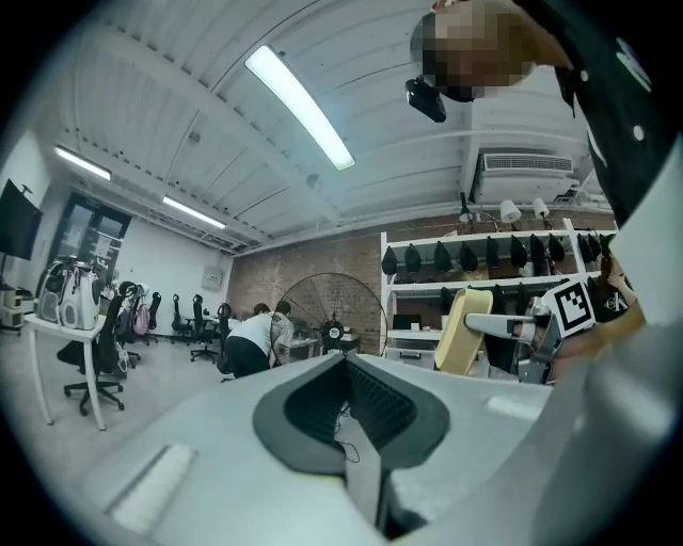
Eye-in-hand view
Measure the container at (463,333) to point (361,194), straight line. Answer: 233 cm.
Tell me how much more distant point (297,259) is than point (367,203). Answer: 55 cm.
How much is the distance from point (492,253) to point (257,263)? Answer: 405 cm.
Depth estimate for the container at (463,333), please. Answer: 21 cm.
